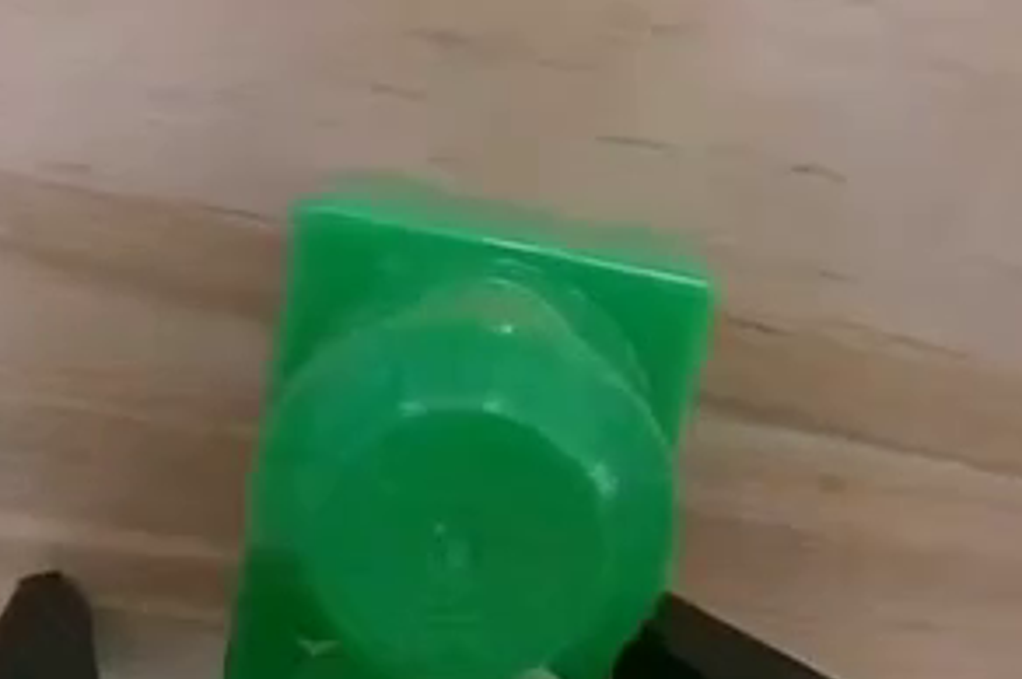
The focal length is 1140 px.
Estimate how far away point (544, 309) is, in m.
0.081
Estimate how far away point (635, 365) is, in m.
0.088
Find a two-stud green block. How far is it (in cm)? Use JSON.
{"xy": [491, 337], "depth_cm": 7.2}
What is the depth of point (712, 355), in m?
0.099
